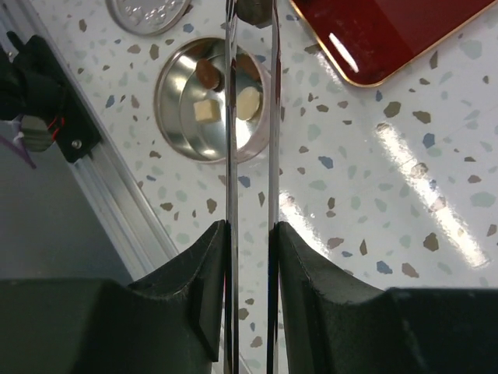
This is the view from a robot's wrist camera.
Q: Is the red tray at <369, 38> on the gripper's right or left side?
A: right
Q: What is the projected distance from the fingertips to the red tray at <369, 38> along the approach direction (centimeters)? Number only.
A: 25.3
